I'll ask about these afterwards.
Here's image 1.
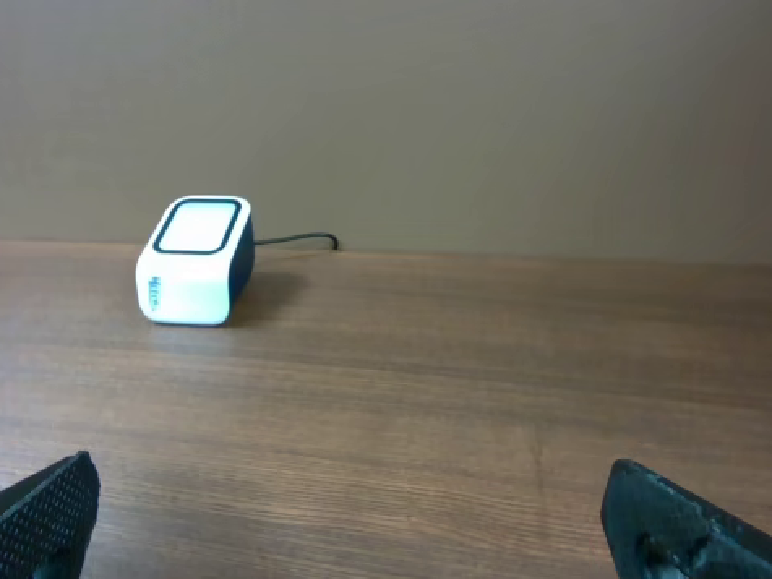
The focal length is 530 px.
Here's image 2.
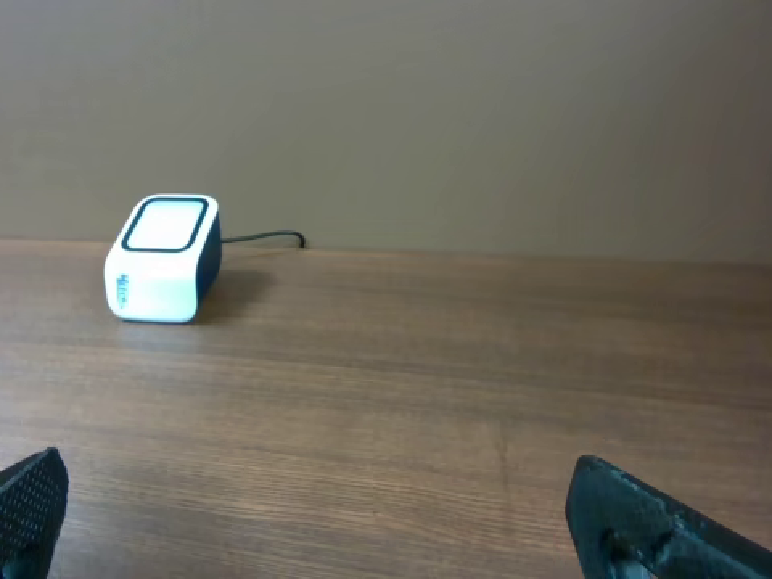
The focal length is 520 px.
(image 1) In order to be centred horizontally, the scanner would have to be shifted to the right.
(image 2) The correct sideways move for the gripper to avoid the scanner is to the right.
